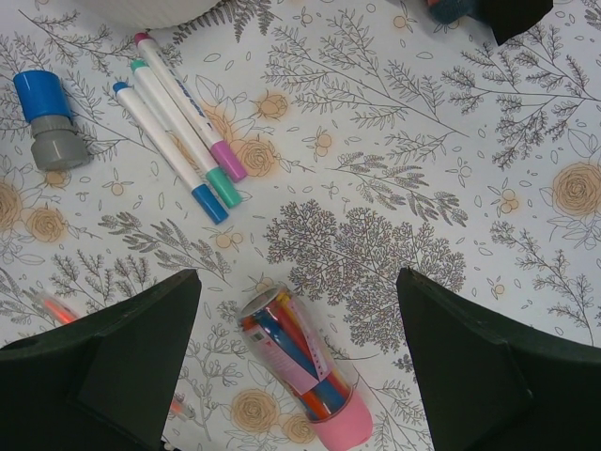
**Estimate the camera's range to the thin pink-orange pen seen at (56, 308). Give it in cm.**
~28.7 centimeters

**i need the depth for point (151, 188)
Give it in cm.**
~27.7 centimeters

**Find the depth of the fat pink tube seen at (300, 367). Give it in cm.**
~24.7 centimeters

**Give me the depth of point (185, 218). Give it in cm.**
~28.0 centimeters

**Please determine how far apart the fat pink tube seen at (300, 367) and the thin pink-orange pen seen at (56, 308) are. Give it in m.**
~0.198 meters

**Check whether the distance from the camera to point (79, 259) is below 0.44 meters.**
yes

